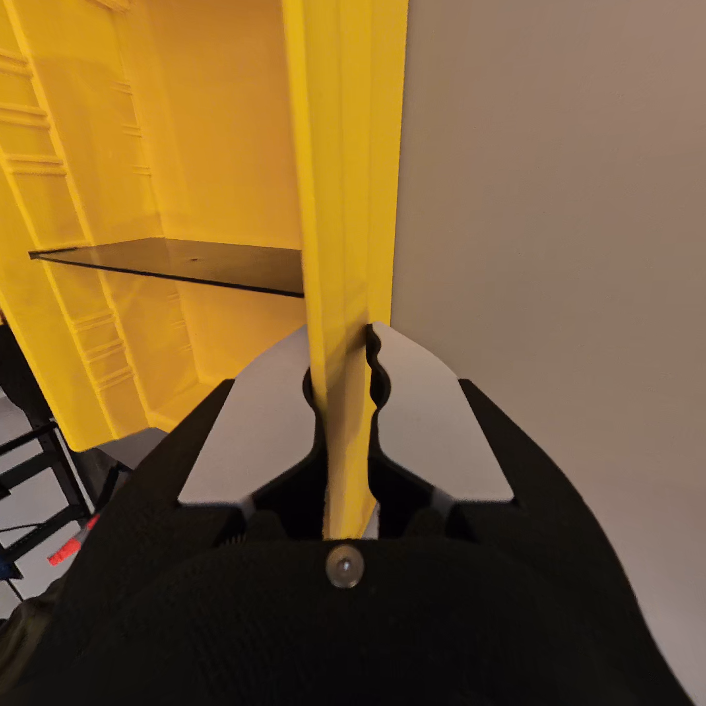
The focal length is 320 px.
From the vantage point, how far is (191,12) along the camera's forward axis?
15.5cm

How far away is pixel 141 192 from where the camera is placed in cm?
20.5

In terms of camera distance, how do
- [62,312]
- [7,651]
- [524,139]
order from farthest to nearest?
[7,651]
[62,312]
[524,139]

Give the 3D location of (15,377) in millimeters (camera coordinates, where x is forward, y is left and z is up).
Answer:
(506, 538, -37)

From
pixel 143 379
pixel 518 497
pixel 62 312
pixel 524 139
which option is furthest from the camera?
pixel 143 379

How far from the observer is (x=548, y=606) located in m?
0.05

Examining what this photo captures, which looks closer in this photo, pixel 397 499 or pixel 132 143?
pixel 397 499

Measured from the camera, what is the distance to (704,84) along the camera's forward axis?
103 mm

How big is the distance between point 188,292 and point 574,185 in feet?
0.76

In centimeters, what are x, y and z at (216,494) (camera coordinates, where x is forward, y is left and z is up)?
(6.5, 2.8, -2.8)

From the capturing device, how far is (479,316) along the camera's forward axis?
165mm

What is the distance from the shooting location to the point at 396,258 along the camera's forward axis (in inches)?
6.74

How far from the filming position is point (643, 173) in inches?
4.63

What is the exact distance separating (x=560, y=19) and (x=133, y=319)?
26.6 centimetres

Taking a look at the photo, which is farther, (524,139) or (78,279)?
(78,279)

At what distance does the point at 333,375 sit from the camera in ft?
0.36

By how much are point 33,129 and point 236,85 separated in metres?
0.11

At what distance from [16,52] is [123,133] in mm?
49

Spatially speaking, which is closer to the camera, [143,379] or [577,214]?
[577,214]

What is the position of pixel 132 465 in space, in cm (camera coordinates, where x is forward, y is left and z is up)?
(47.7, 32.8, -16.6)

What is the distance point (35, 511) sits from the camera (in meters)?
2.29

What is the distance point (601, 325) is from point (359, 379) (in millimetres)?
111

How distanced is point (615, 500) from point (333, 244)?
19.9cm
